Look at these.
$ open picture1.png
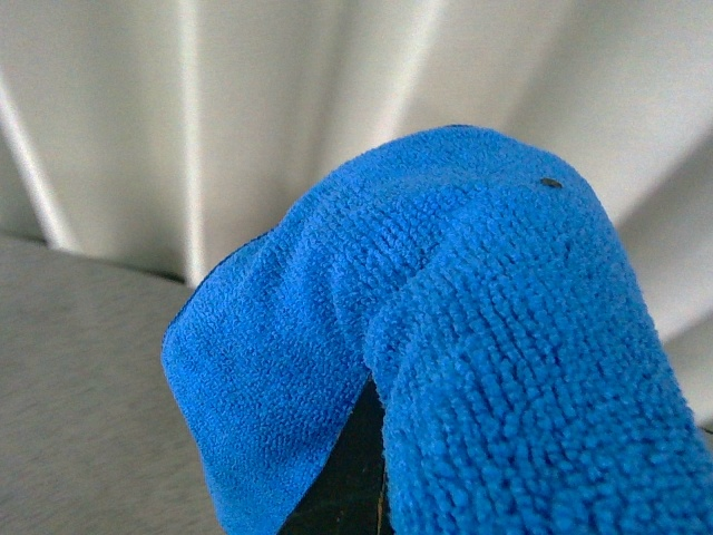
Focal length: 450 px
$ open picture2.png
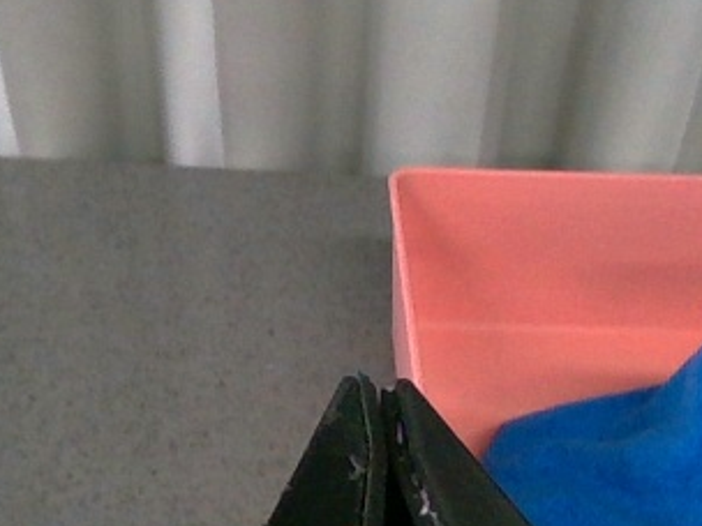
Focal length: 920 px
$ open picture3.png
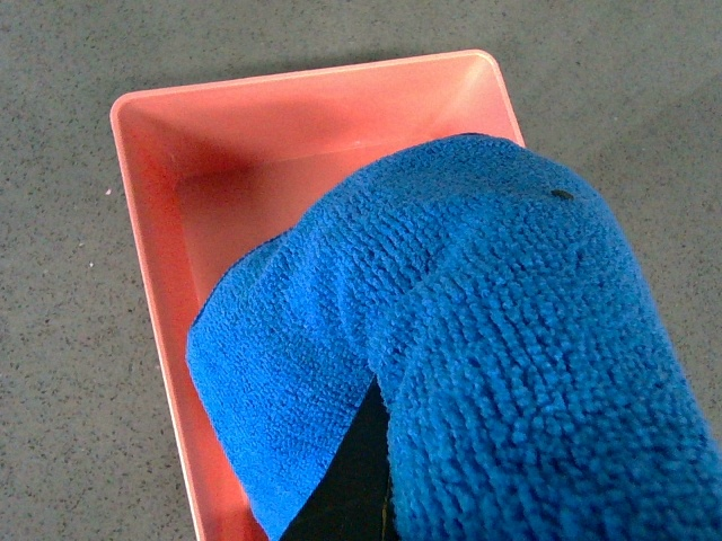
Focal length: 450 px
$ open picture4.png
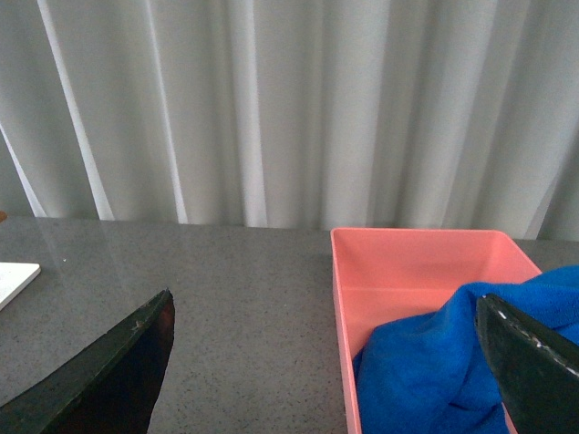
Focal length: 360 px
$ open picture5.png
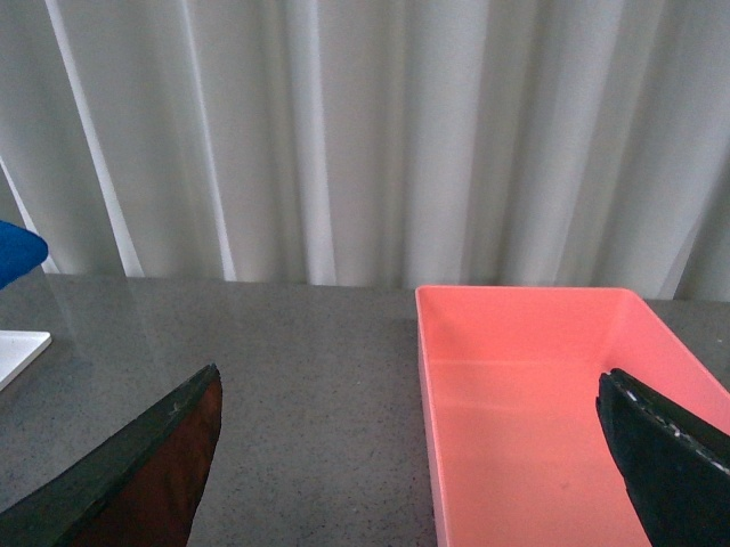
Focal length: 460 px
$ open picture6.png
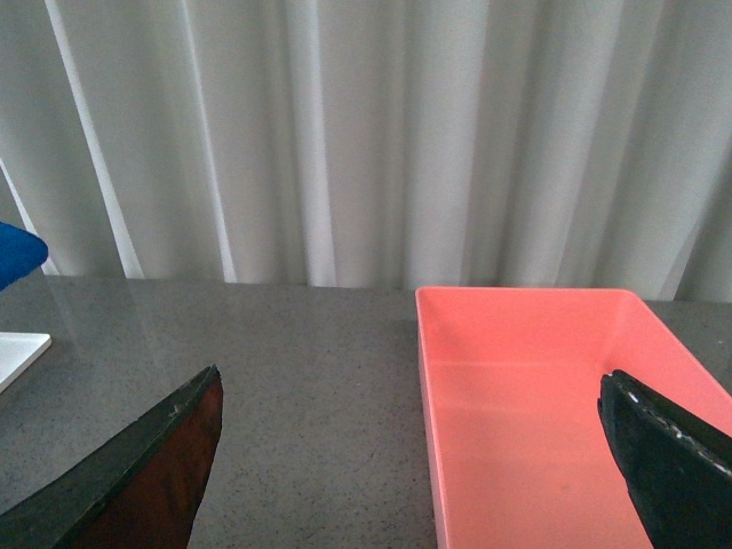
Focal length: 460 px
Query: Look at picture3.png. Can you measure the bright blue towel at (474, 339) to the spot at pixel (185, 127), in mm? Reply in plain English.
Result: I'd say 274 mm.
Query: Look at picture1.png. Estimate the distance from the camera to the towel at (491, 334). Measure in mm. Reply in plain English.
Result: 65 mm from the camera.
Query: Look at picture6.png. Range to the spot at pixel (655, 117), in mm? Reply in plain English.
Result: Close to 589 mm.
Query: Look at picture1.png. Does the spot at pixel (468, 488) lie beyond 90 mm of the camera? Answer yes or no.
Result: No.
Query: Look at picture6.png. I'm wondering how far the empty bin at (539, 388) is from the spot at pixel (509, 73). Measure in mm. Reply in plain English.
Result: Roughly 387 mm.
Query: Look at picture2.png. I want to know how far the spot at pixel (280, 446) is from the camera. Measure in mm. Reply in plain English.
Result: The camera is 475 mm from the spot at pixel (280, 446).
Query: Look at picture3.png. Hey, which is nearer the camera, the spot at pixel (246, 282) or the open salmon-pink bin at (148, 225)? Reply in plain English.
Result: I'd say the spot at pixel (246, 282).
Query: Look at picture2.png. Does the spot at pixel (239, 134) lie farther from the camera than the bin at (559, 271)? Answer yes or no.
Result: Yes.
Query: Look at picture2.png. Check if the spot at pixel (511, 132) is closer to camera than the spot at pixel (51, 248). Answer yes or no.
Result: No.
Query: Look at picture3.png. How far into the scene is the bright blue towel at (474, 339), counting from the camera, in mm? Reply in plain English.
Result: The depth is 68 mm.
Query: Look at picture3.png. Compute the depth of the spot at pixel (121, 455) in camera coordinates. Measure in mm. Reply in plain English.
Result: The spot at pixel (121, 455) sits about 305 mm away.
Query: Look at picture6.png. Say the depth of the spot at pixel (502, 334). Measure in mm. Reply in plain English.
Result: 539 mm from the camera.
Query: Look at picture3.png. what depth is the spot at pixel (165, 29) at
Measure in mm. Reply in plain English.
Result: Estimated at 367 mm.
